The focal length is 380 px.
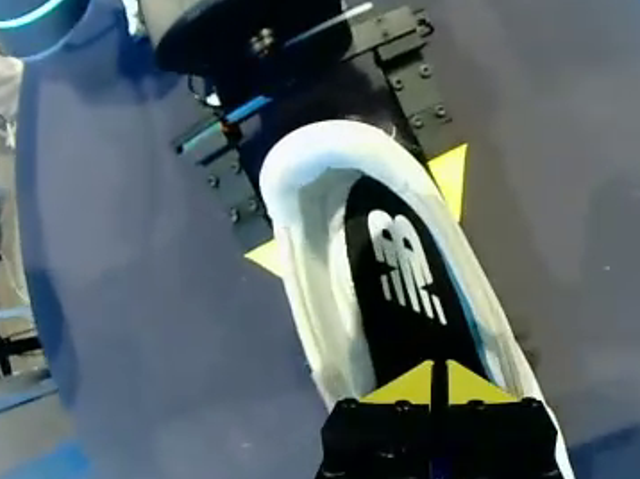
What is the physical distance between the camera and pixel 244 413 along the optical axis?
0.790 feet

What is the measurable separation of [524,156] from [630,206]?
81 millimetres

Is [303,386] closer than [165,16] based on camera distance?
No

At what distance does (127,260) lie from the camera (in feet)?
0.883

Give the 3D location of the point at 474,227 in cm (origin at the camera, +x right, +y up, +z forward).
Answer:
(9.0, 0.7, 20.6)

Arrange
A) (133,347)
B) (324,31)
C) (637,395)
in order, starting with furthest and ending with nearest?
(133,347), (637,395), (324,31)

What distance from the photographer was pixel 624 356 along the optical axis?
0.579 feet

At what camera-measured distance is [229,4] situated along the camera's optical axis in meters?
0.090

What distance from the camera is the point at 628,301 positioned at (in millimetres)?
178

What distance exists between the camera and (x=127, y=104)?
279 mm

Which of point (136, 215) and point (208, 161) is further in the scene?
point (136, 215)

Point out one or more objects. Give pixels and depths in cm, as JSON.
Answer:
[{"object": "insole", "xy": [395, 254], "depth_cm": 17.8}]

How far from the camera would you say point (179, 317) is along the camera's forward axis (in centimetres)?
25.5

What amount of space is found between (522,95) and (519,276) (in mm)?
116

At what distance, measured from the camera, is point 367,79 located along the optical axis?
0.226 m

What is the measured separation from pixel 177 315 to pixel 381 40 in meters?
0.218

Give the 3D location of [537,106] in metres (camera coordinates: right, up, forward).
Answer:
(0.132, 0.086, 0.197)

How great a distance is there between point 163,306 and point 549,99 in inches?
11.87
